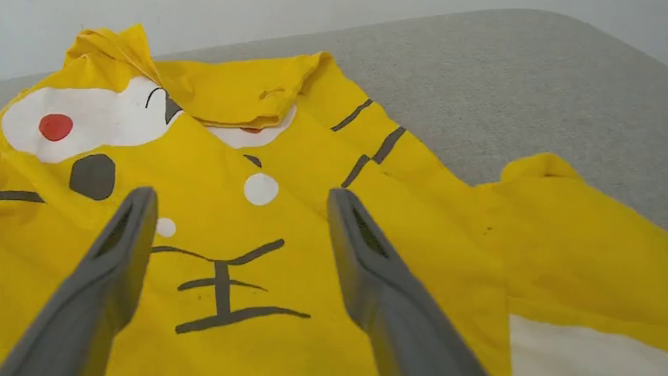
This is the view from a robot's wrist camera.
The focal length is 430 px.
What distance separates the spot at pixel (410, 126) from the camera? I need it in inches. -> 11.1 inches
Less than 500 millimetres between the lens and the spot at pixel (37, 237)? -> yes
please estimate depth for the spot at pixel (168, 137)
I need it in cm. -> 23.5 centimetres
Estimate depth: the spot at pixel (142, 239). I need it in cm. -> 8.6 centimetres
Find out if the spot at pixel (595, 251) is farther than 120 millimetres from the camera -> yes
